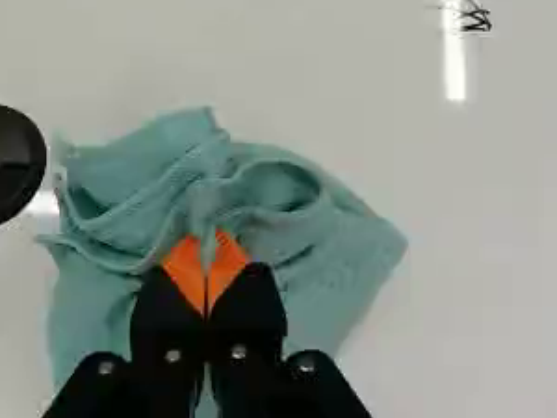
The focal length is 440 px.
Estimate the distance from the camera to the towel at (335, 240). Use meters. 0.222 meters.
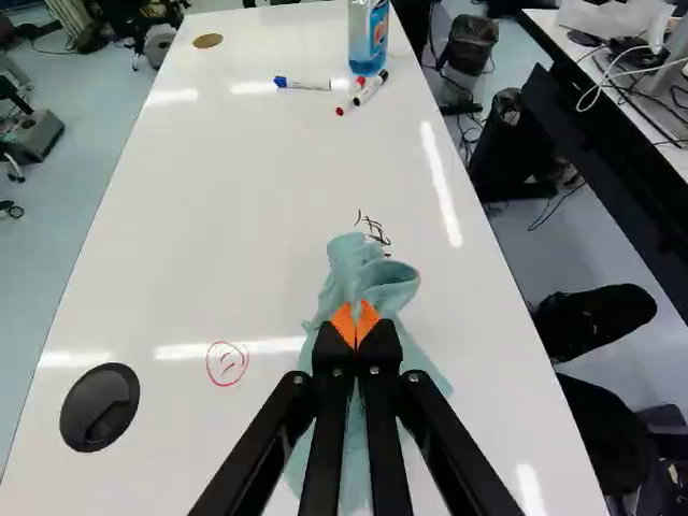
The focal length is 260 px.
Estimate the distance from the camera to the bunched towel at (371, 271). Use meters. 0.199 meters.
